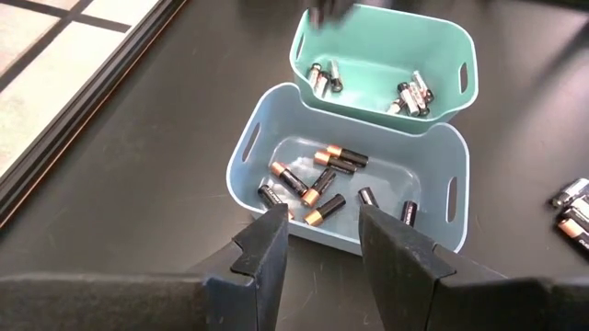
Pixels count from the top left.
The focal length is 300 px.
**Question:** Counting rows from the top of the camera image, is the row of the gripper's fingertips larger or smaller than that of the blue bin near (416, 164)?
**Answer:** Larger.

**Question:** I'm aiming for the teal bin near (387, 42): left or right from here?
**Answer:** Right.

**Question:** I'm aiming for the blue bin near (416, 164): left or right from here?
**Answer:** Right.

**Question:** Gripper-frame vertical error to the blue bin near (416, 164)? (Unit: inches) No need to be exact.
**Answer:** 2 inches down.

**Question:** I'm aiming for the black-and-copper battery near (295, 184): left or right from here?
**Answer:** Left.

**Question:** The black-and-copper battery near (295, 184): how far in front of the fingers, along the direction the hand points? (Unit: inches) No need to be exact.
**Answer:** 8 inches.

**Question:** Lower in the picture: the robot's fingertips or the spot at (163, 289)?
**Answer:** The spot at (163, 289).

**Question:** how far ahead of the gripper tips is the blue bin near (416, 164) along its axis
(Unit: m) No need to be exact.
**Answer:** 0.22 meters.

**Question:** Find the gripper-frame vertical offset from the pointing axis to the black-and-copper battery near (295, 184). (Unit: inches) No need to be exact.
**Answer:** 3 inches down.

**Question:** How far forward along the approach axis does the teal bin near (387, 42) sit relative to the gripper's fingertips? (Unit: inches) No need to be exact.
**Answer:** 14 inches.

